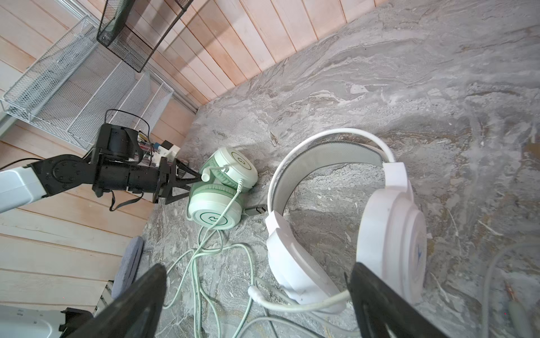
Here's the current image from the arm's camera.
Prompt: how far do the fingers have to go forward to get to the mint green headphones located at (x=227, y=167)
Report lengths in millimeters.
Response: 244

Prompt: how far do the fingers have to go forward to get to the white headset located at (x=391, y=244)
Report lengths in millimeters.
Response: 40

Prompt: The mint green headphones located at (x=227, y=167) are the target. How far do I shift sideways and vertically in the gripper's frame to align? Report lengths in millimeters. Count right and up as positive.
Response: (-49, -70)

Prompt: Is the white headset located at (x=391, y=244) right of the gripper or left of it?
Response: right

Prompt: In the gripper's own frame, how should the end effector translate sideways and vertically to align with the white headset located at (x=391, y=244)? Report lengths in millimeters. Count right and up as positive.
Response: (104, -27)

